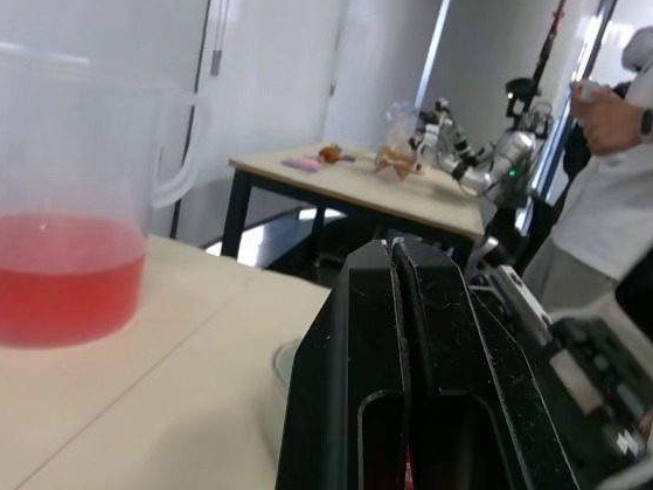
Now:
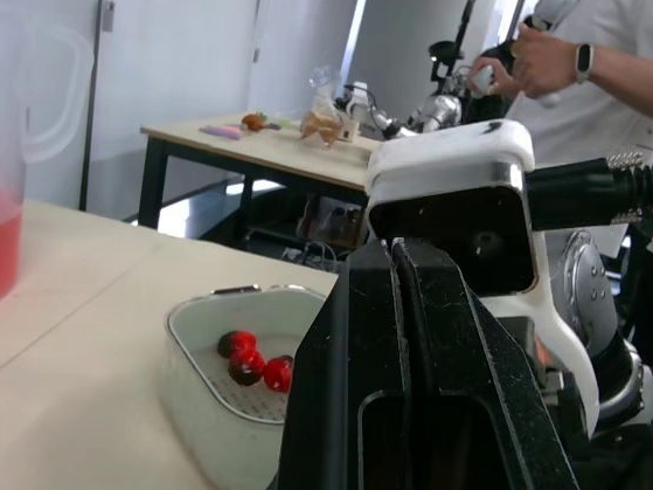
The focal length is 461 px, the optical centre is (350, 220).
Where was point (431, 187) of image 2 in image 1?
moved
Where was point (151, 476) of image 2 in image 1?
out of view
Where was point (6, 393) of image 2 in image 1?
[136, 413]
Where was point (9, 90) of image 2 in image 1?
[147, 148]
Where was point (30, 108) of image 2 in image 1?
[159, 161]
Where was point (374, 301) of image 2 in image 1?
on the gripper
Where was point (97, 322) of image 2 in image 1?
[203, 352]
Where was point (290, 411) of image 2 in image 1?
on the gripper
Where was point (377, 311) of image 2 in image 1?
on the gripper
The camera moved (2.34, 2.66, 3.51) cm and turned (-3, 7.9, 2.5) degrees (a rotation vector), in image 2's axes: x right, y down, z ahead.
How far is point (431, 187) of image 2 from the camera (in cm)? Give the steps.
In image 1: it moved, so can't triangulate
Estimated depth ≈ 12.0 cm
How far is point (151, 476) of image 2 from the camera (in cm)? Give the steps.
In image 1: out of view, so can't triangulate
Estimated depth ≈ 28.8 cm
